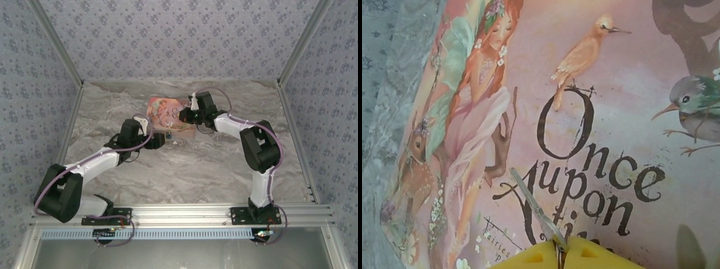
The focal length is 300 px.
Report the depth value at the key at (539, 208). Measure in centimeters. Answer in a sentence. The distance from the camera to the key at (539, 208) is 11.4 cm.
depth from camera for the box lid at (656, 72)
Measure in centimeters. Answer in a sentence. The box lid at (656, 72) appears at a camera distance of 9.3 cm.
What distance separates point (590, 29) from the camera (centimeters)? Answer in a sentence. Seen from the camera, point (590, 29) lies at a depth of 11.3 cm.
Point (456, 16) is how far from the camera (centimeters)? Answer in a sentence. In this image, the depth of point (456, 16) is roughly 18.6 cm.
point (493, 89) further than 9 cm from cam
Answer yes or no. yes
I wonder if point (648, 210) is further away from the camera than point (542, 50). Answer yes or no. no
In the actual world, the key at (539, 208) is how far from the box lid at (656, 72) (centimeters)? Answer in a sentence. The vector from the key at (539, 208) to the box lid at (656, 72) has a length of 6.3 cm.
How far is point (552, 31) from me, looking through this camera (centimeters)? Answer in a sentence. From the look of it, point (552, 31) is 12.7 cm from the camera.
